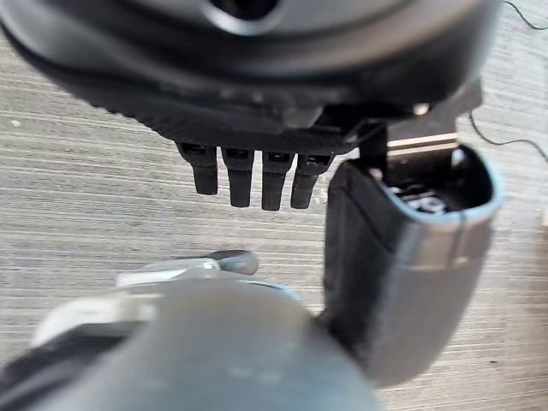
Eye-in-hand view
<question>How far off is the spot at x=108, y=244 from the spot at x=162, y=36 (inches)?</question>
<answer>approx 23 in</answer>
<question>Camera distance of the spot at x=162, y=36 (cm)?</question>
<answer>4 cm from the camera.</answer>
